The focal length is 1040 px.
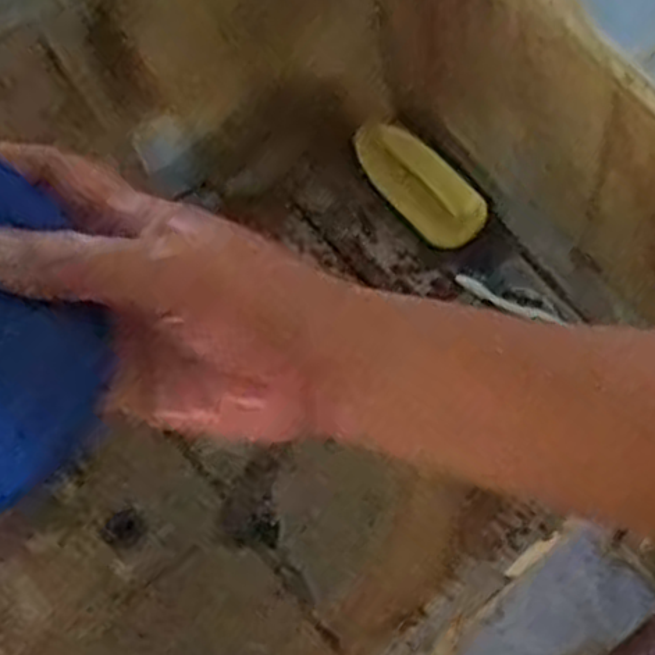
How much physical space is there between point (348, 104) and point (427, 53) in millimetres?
119

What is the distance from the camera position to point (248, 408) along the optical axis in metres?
0.37

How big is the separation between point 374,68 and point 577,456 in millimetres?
560

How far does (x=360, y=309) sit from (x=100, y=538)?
505 mm

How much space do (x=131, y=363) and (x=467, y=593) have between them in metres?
0.45

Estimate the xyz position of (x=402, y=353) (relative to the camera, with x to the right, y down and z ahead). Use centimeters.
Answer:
(2.7, 0.9, 36.7)

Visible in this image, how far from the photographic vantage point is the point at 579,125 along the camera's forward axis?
2.196 ft

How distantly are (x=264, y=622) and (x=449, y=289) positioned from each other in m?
0.30

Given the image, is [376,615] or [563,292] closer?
[376,615]

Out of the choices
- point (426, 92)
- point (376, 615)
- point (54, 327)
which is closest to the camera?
point (54, 327)

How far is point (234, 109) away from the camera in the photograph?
838mm

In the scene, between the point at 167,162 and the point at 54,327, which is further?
the point at 167,162

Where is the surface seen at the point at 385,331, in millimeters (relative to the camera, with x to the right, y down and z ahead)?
(21, 2, 364)

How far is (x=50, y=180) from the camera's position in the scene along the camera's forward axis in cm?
38.8

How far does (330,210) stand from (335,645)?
0.36 m

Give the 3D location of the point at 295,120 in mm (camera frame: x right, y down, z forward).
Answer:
(-23, -170, 887)

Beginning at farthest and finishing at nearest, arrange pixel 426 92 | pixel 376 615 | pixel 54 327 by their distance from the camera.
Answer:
pixel 426 92
pixel 376 615
pixel 54 327

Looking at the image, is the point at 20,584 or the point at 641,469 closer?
the point at 641,469

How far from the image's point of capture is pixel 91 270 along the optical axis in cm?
34.2

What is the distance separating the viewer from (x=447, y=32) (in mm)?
754

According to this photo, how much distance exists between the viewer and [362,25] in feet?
2.72

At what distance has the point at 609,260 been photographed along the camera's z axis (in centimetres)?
74.4

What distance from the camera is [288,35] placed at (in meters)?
0.84
